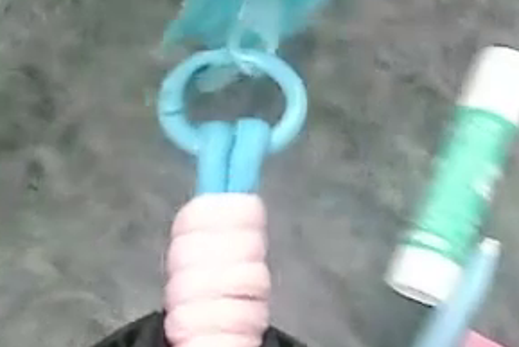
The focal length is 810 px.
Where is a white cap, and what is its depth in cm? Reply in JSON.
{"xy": [503, 81], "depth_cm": 25.0}
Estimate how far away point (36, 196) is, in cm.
23.0
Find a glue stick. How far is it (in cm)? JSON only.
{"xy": [442, 234], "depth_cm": 23.9}
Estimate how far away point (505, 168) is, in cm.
26.6
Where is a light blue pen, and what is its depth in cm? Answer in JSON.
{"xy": [439, 342], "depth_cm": 24.4}
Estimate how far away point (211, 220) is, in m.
0.139
